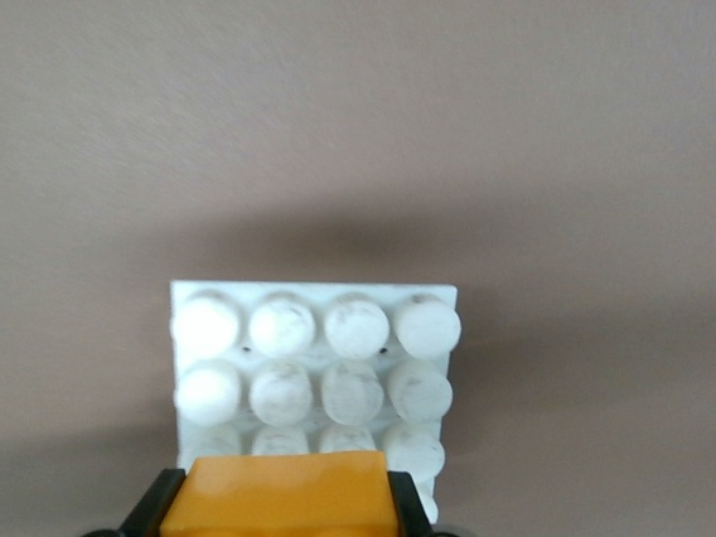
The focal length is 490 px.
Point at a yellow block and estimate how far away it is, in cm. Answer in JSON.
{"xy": [271, 530], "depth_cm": 12.2}
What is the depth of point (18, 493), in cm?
23.9
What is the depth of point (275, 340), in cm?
20.8
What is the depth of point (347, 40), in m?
0.20
